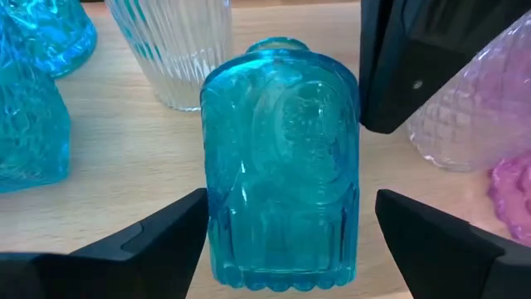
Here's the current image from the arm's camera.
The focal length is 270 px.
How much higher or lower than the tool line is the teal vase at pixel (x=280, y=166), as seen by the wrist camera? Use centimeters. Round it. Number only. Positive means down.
-2
